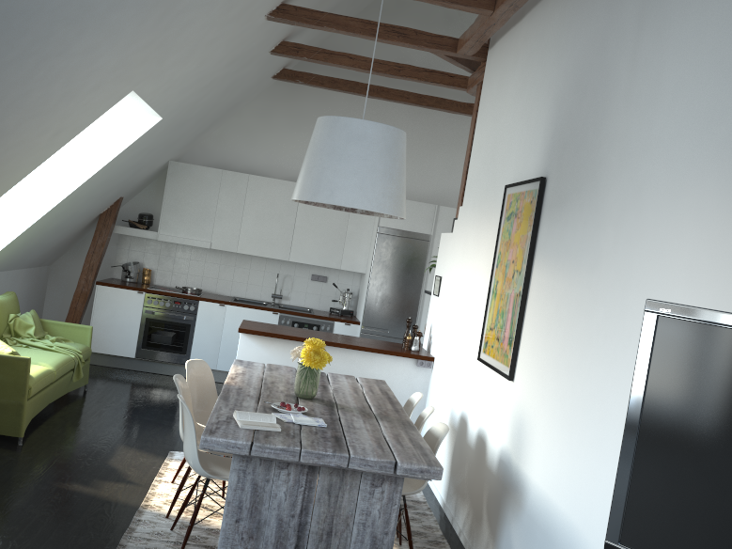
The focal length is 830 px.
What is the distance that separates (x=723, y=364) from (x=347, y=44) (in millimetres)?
8776

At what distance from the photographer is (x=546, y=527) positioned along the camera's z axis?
388cm

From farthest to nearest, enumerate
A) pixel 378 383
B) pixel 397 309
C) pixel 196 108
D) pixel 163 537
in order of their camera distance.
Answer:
pixel 397 309
pixel 196 108
pixel 378 383
pixel 163 537

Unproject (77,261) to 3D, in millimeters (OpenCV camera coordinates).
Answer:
(-3370, -149, 9820)

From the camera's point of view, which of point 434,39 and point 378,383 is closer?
point 378,383

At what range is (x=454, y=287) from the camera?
22.3 ft

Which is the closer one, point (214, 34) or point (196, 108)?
point (214, 34)

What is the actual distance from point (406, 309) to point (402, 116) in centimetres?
242

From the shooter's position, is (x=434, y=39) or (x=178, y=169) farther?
(x=178, y=169)

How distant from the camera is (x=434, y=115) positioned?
399 inches

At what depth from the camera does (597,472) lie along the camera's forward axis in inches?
134

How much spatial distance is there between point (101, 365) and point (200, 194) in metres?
2.18

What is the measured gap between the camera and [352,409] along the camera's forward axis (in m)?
4.96

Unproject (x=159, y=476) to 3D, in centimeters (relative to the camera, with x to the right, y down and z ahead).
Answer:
(-138, 135, 563)

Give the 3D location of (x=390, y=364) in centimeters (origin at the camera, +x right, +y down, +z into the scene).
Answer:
(21, 77, 715)

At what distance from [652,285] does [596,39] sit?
167 centimetres

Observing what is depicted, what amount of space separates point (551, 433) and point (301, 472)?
1223 millimetres

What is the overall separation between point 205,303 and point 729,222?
721 cm

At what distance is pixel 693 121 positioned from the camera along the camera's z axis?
120 inches

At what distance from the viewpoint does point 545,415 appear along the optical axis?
4136 millimetres

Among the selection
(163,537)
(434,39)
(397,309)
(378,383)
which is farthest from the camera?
(397,309)

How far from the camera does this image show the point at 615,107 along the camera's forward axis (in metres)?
3.85

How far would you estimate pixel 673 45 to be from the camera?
332 cm
